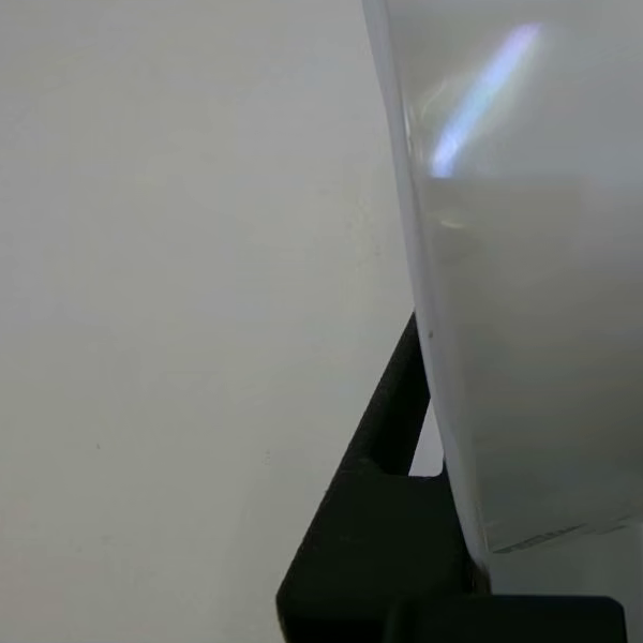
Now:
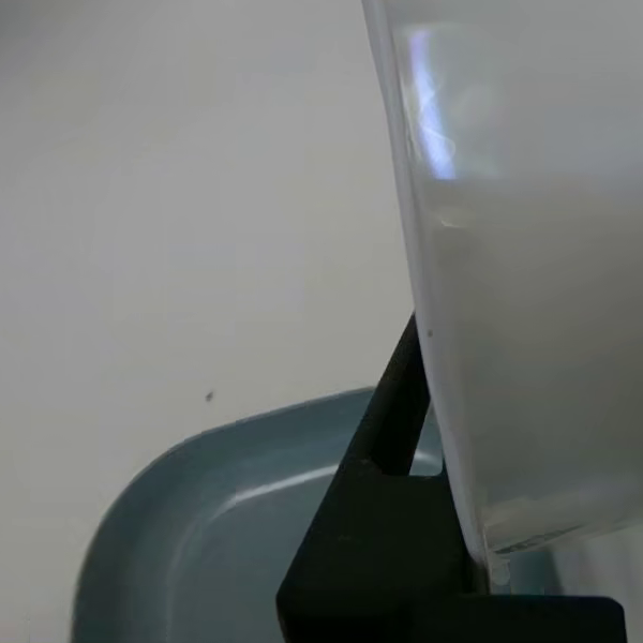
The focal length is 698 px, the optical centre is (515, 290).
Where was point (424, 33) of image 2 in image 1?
moved
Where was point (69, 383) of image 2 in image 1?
out of view
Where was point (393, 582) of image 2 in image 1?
on the gripper
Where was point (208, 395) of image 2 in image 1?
out of view
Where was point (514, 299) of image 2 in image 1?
moved
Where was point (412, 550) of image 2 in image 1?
on the gripper
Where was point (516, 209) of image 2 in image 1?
moved
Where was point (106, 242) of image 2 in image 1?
out of view
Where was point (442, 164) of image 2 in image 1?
moved
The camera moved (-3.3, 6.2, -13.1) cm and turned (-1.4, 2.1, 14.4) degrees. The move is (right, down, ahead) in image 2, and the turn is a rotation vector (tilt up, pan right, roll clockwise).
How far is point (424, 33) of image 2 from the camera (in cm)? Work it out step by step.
In image 1: it moved, so can't triangulate
Depth by eye ≈ 6.6 cm
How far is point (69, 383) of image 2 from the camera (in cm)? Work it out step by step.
In image 1: out of view, so can't triangulate
Depth by eye ≈ 25.8 cm
